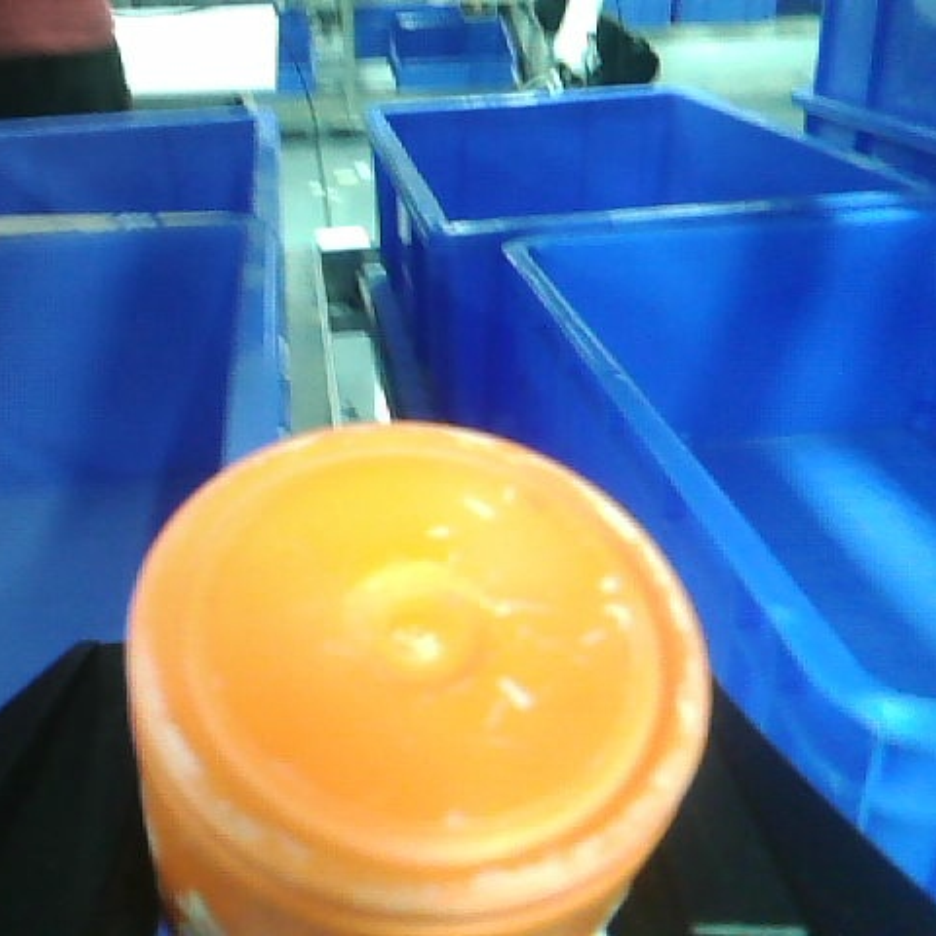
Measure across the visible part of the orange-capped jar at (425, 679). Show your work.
Physical span ≈ 4.9 cm
Edges: (129, 679), (710, 679)
Span in pixels = 710 - 129 = 581 px
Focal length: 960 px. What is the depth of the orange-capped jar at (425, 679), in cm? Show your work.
Depth = focal length * physical span / span in pixels = 960 * 4.9 / 581 = 8.1 cm
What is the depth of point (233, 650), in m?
0.08
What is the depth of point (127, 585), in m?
0.55
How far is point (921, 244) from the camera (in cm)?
60.8
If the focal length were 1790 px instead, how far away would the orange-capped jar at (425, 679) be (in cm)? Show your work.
Depth = focal length * physical span / span in pixels = 1790 * 4.9 / 581 = 15.1 cm
